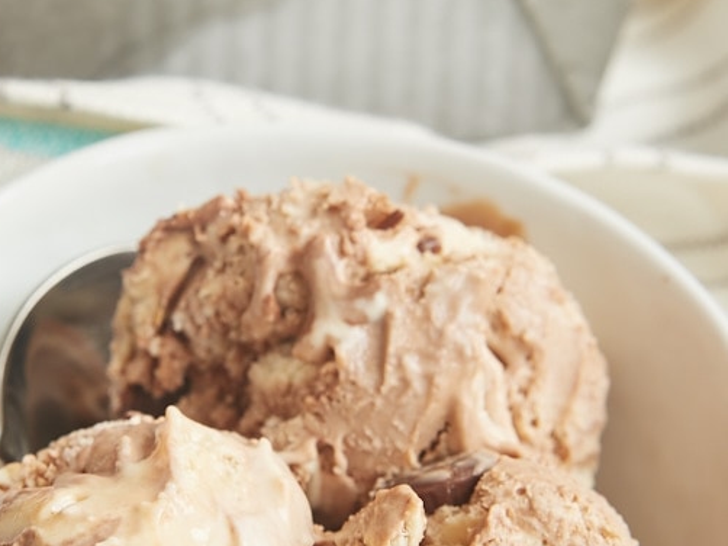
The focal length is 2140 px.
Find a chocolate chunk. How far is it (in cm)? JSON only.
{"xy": [445, 478], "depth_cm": 28.2}
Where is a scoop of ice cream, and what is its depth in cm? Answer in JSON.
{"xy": [358, 337], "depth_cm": 29.6}
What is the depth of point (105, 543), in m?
0.26
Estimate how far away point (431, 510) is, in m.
0.28
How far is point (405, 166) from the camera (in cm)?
34.1
